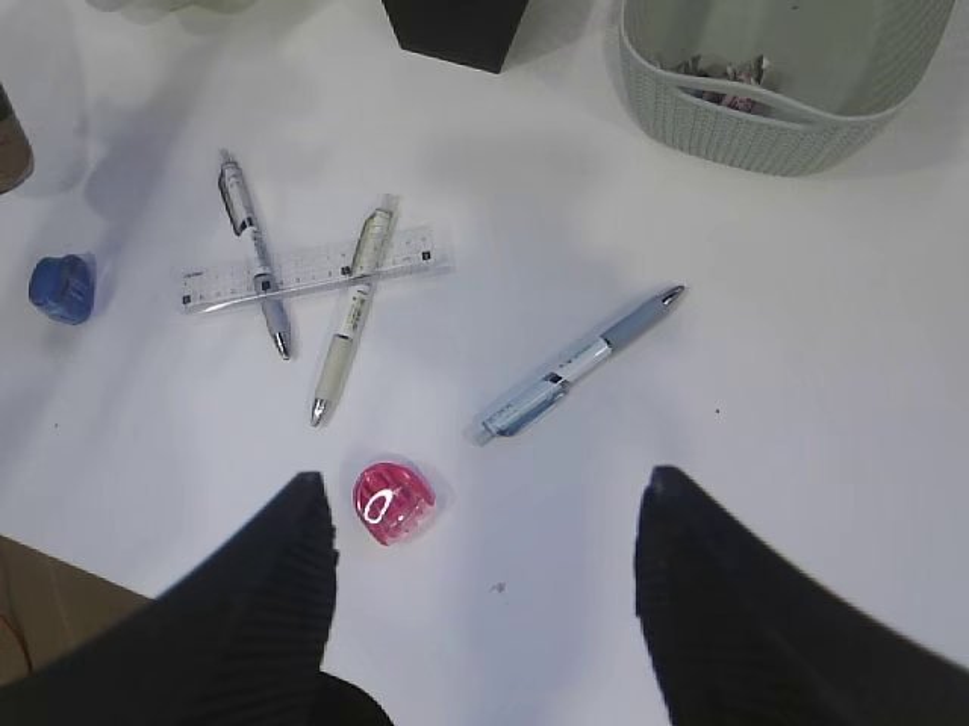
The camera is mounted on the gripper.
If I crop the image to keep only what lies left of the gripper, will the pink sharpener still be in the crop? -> yes
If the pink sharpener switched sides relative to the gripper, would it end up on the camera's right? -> yes
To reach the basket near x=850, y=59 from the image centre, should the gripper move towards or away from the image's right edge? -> towards
